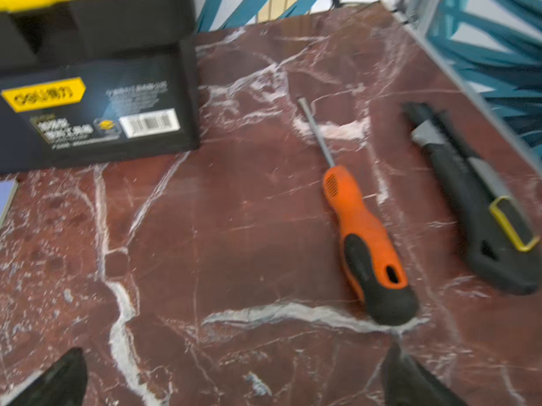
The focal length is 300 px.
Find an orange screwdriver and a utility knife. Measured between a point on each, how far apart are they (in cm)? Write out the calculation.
Orange screwdriver: at (362, 234), depth ≈ 17.5 cm
Utility knife: at (477, 201), depth ≈ 18.9 cm
Gap in the image plane ≈ 8.1 cm
Depth gap = 18.9 - 17.5 = 1.4 cm
Total distance = sqrt(gap in the image plane^2 + depth gap^2) = sqrt(8.1^2 + 1.4^2) = 8.2 cm
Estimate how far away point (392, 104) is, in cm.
27.2
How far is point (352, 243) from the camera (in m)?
0.18
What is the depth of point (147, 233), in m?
0.22
